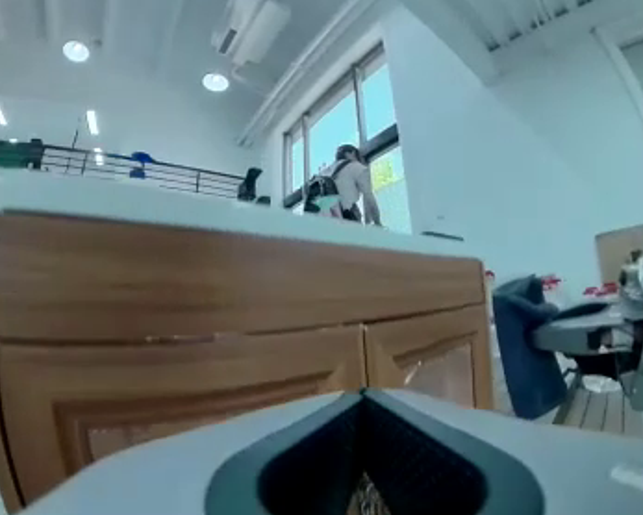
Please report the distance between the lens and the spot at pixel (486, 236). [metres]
Roughly 2.32 meters
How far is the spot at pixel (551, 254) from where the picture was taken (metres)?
Roughly 1.83 meters
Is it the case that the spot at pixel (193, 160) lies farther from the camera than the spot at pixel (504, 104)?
Yes
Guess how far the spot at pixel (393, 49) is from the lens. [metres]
Roughly 3.38 meters
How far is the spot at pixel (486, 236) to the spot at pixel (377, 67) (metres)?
Roughly 3.63 meters
